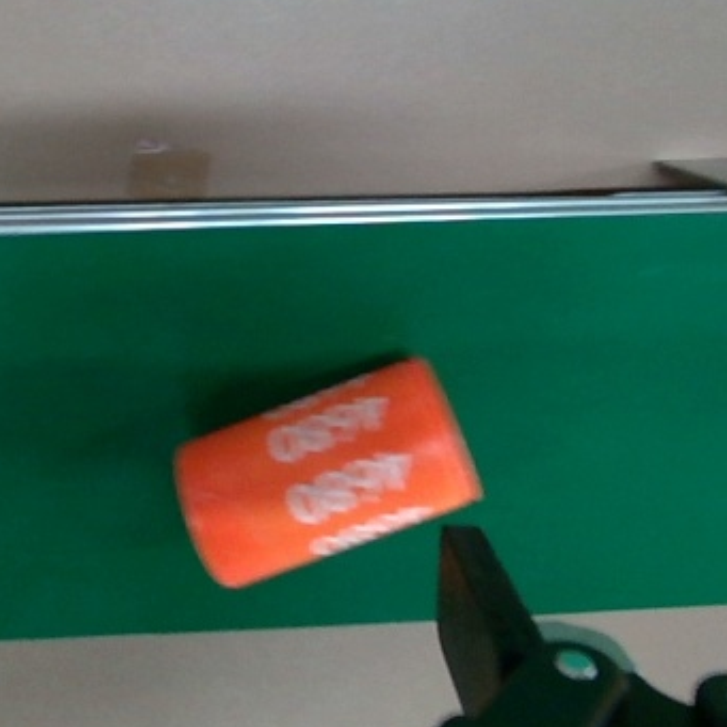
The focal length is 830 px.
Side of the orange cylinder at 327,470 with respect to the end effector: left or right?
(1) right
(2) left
1
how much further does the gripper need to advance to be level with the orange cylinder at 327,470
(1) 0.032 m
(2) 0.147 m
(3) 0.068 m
3
